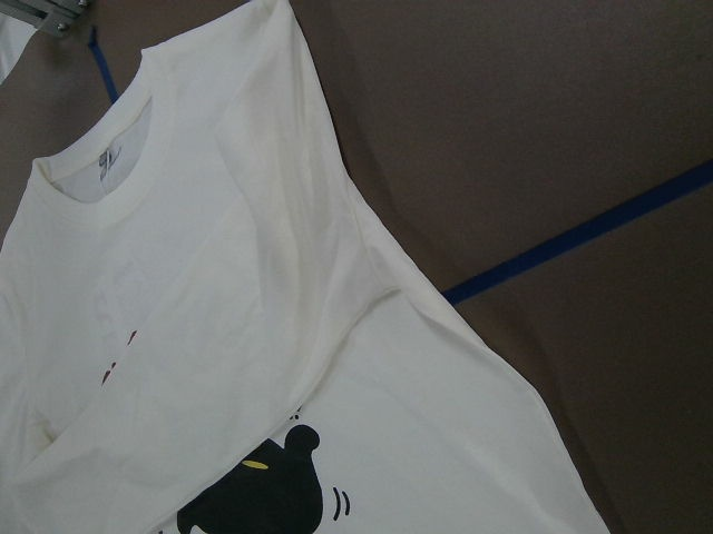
**So how far away from us is pixel (x=567, y=477) in this picture? (in centimeters) Format: JSON**
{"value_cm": 27.7}

**Which is closer: pixel (x=689, y=77), pixel (x=261, y=224)? Format: JSON**
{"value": "pixel (x=689, y=77)"}

**Which of pixel (x=185, y=18) or pixel (x=633, y=96) is the shorter distance from the camera? Format: JSON**
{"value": "pixel (x=633, y=96)"}

